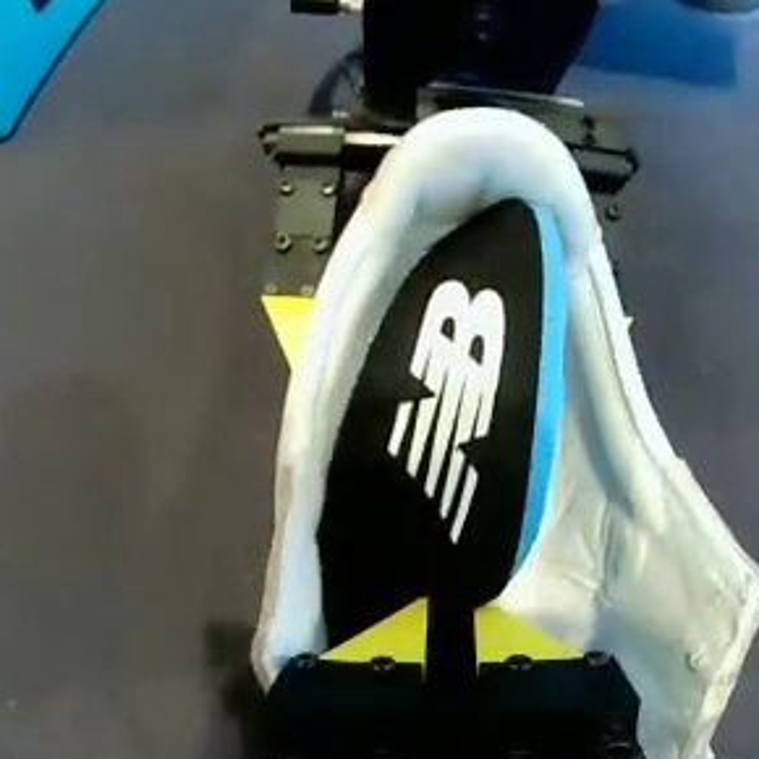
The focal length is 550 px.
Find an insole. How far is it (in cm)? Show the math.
Location: (438, 480)
Opposite edges: (346, 409), (553, 442)
Size in pixels = √((553 - 346)² + (442 - 409)²) = 210 px
Actual size ≈ 4.4 cm
Depth = focal length · actual size / size in pixels = 550 · 4.4 / 210 = 11.5 cm
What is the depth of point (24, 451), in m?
0.180
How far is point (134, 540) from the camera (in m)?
0.178
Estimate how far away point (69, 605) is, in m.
0.165
